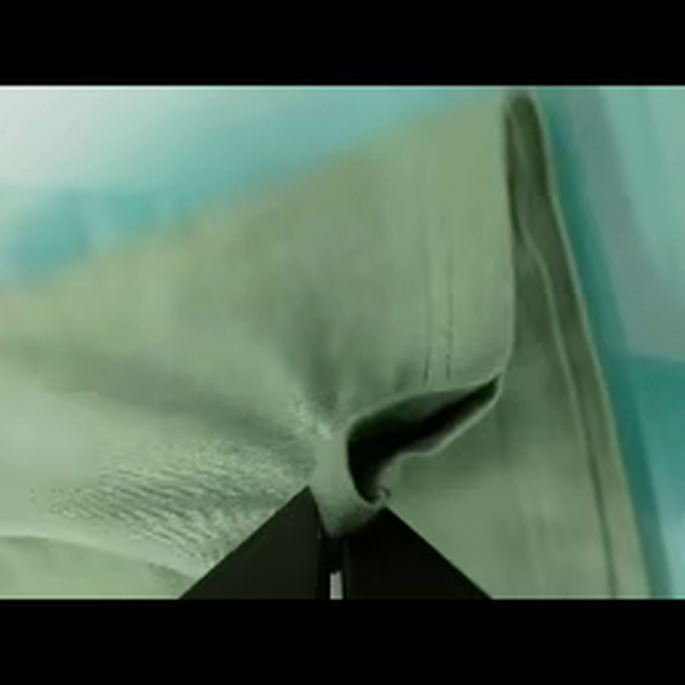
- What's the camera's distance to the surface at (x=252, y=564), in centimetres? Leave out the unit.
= 14.0
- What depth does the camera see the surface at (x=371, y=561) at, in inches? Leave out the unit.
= 5.6
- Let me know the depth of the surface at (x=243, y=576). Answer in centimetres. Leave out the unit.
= 13.4
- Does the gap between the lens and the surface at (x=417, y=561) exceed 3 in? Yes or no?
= yes
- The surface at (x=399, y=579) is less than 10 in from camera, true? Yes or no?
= yes
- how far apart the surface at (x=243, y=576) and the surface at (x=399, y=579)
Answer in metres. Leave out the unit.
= 0.030
